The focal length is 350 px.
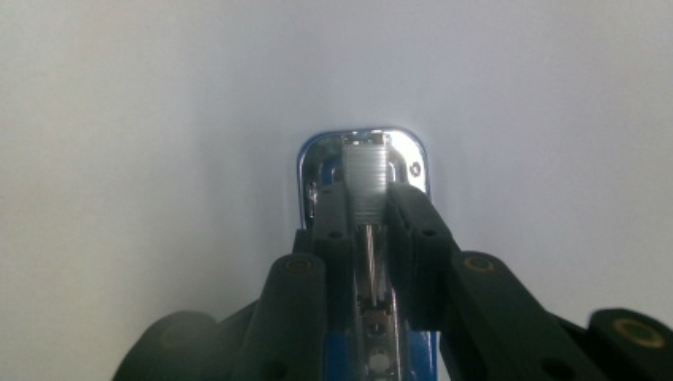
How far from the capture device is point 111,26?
0.547ft

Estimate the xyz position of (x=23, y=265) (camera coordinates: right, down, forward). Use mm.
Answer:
(-153, 37, 167)

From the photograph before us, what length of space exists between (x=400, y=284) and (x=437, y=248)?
0.054 feet

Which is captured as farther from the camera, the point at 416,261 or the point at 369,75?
the point at 369,75

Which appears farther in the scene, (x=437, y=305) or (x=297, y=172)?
(x=297, y=172)

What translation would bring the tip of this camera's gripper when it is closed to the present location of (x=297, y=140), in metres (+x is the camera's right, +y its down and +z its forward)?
(-0.027, -0.030, 0.049)

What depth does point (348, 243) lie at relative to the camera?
0.08 metres

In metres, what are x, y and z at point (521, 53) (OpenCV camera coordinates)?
(0.085, -0.063, 0.157)

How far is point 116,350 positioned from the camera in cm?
16.4

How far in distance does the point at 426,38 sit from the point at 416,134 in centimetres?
4.5

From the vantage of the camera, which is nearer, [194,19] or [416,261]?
[416,261]

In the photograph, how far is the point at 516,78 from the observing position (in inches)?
6.18

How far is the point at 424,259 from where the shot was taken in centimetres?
7.4

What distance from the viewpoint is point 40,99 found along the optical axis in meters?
0.17

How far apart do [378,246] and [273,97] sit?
3.71 inches

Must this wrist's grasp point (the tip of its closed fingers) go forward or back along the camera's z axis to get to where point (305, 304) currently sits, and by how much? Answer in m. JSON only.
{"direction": "back", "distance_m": 0.053}

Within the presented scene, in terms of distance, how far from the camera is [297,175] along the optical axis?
14.8cm

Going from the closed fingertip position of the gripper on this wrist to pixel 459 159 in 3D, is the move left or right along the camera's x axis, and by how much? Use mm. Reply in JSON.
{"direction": "right", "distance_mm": 48}

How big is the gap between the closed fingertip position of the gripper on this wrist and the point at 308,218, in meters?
0.03

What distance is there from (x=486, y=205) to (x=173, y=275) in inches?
5.89

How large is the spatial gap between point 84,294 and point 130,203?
4.9 cm

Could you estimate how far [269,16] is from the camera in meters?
0.16

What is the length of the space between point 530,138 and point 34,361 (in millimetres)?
258

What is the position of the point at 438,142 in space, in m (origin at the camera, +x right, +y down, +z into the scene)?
(0.047, -0.022, 0.158)

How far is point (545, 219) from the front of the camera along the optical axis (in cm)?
15.5
